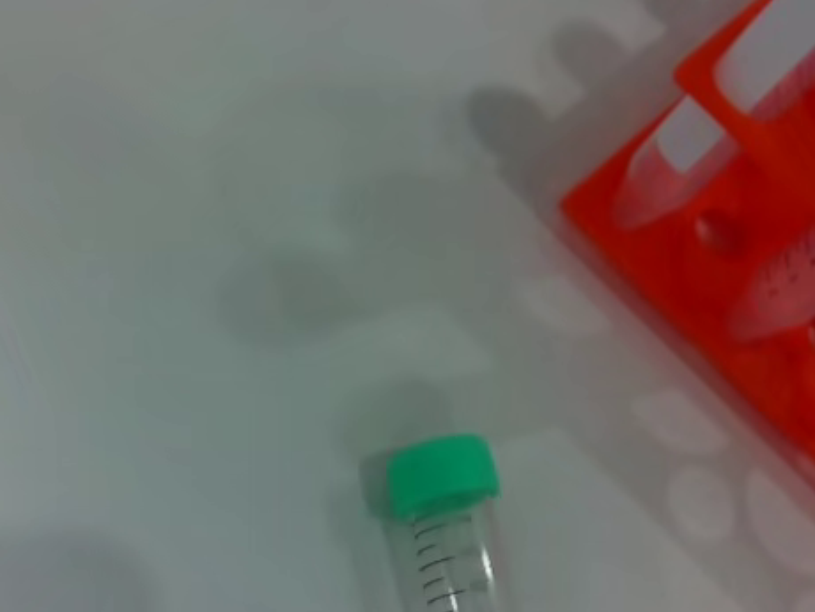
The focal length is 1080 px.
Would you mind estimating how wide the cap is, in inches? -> 0.5
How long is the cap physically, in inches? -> 0.8
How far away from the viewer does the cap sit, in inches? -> 7.6
